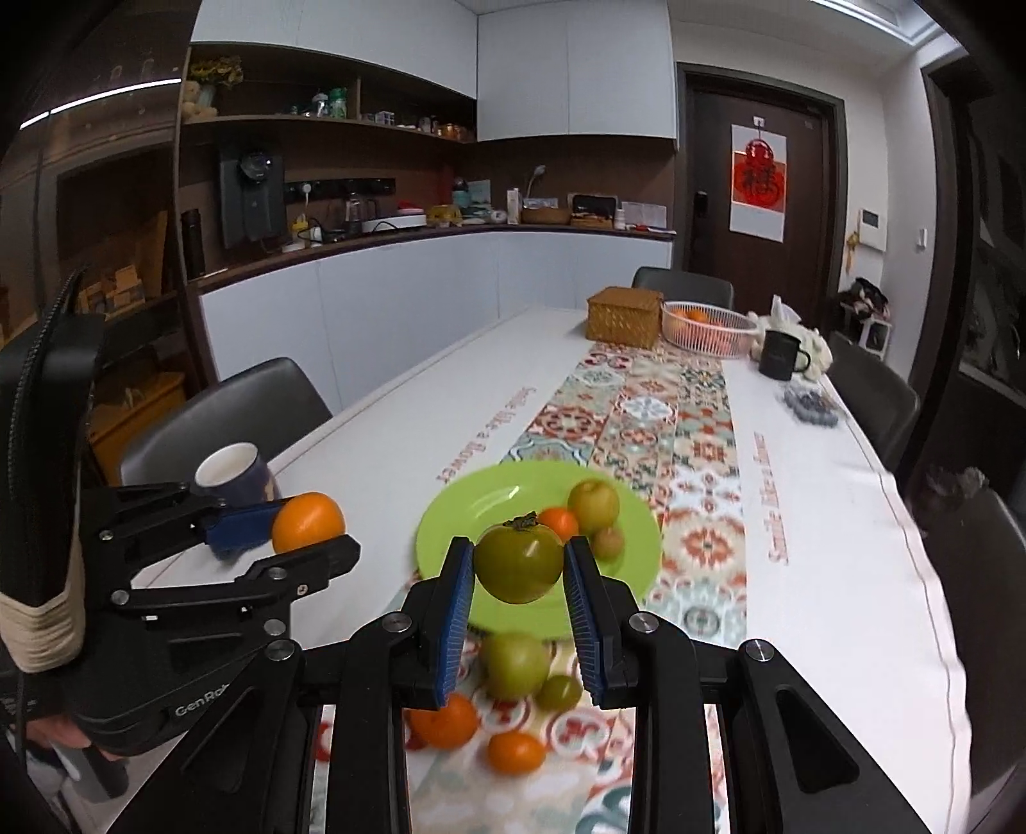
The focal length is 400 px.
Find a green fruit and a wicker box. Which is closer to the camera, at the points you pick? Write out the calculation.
Green fruit: pixel (518, 557), depth ≈ 10.8 cm
Wicker box: pixel (621, 314), depth ≈ 82.5 cm
Depths: 10.8 < 82.5
Closer: green fruit
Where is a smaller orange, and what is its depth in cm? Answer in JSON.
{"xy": [447, 728], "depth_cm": 18.5}
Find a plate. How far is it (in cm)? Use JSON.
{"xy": [489, 496], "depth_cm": 40.1}
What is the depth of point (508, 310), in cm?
205.9
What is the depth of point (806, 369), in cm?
68.8
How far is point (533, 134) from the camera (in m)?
1.516
